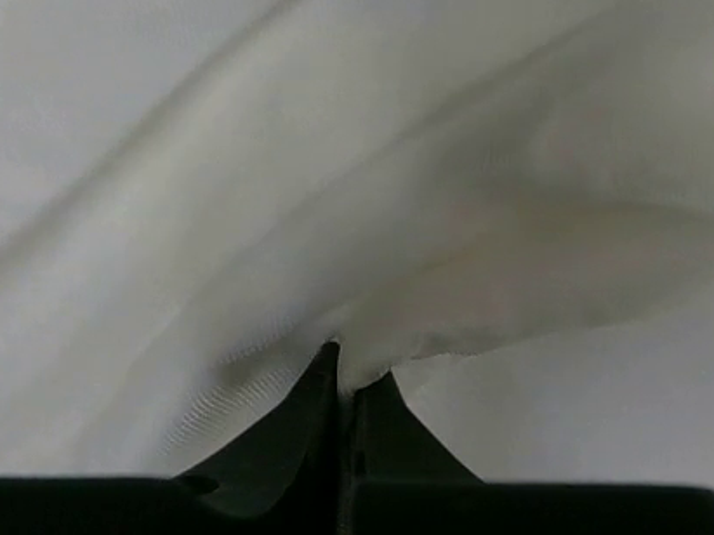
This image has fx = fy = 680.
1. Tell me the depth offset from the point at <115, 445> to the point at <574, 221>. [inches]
-1.3
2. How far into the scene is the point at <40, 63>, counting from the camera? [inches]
5.3
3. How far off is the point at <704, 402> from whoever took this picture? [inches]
7.2
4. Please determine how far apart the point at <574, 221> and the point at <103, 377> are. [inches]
4.8
